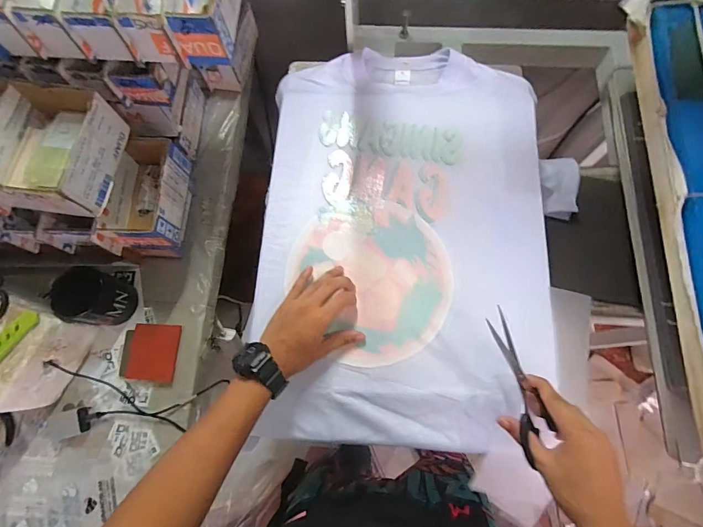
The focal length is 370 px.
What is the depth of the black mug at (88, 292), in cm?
59.8
